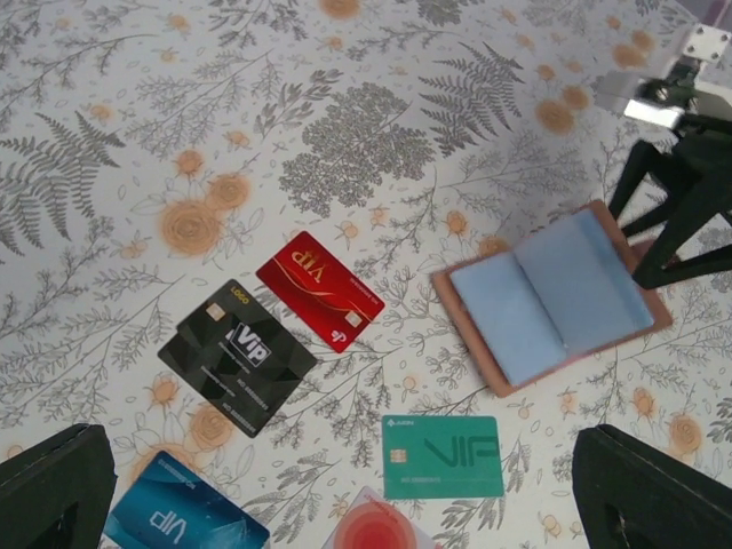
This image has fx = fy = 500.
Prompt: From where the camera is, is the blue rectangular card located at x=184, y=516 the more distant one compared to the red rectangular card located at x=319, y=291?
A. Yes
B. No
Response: B

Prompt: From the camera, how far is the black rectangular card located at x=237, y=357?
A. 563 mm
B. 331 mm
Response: B

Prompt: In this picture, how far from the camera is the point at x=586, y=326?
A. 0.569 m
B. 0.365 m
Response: B

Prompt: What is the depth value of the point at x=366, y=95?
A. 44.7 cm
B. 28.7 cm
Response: A

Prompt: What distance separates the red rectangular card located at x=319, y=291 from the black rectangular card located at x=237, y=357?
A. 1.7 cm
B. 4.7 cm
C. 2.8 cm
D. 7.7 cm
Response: D

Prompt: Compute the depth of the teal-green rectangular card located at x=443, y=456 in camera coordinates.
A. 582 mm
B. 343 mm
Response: B

